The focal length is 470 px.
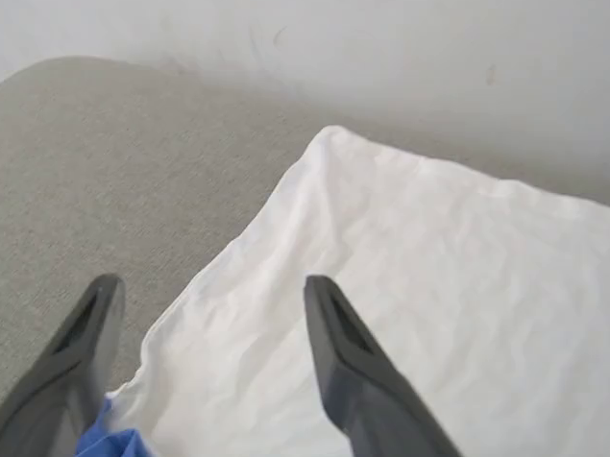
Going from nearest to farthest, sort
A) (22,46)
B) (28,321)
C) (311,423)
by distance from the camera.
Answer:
(311,423)
(28,321)
(22,46)

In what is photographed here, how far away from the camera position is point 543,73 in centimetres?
42.5

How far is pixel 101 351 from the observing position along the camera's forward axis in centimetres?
8.1

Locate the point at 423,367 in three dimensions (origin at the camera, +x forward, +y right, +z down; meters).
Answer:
(0.254, 0.059, 0.071)

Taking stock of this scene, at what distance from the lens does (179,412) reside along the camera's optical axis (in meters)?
0.237

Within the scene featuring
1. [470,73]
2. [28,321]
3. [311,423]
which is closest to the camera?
[311,423]

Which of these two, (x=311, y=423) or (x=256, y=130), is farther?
(x=256, y=130)

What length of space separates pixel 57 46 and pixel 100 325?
846mm

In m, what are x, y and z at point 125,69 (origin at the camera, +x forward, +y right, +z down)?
(0.521, -0.208, -0.187)

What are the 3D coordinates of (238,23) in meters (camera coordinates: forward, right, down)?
(0.534, -0.076, -0.236)

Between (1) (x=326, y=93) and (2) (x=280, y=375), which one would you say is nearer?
(2) (x=280, y=375)

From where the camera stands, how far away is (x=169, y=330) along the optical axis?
0.872ft

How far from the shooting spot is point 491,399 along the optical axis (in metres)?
0.244

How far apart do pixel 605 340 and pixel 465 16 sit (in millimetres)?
279

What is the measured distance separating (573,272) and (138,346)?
0.844 ft

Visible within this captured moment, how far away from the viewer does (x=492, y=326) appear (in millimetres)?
272

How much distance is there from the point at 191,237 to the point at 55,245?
0.104 meters

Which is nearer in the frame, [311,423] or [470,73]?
[311,423]

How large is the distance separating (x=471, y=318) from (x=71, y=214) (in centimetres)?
28.3

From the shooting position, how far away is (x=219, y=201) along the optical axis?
1.132 ft

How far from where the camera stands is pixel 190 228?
0.325 meters

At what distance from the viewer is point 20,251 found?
12.54 inches

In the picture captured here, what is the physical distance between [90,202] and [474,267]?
10.79 inches
